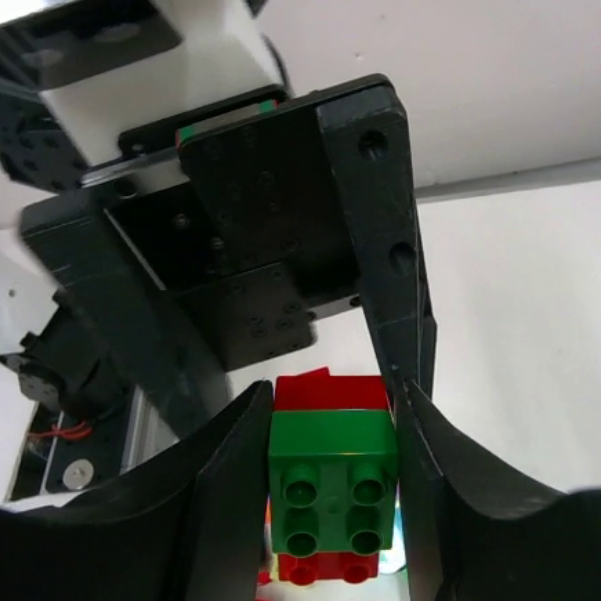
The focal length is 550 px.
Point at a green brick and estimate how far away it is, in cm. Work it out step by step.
Location: (332, 456)
Edge pixels: (333, 411), (333, 550)
Size in the image = 550 - 411 = 139 px
Real size ≈ 3.5 cm
Depth = focal length * real size / size in the image = 550 * 3.5 / 139 = 13.8 cm
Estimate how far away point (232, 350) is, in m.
0.210
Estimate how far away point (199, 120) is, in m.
0.149
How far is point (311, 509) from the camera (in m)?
0.134
